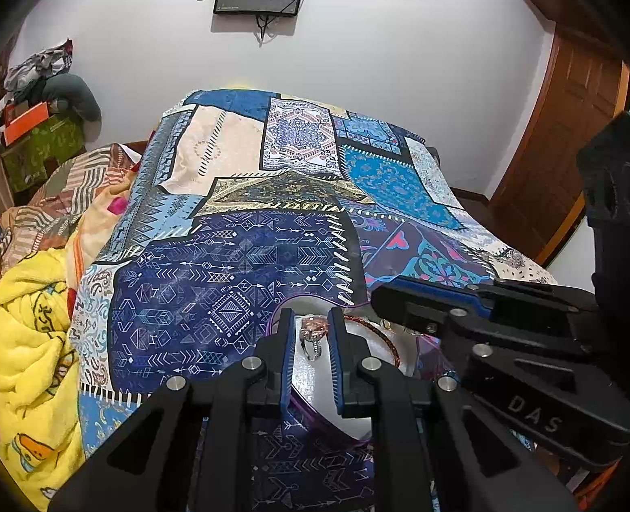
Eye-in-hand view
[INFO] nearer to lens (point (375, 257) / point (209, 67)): Point (375, 257)
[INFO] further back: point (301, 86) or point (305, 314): Point (301, 86)
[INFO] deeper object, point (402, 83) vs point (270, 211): Point (402, 83)
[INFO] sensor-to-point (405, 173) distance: 56.5 cm
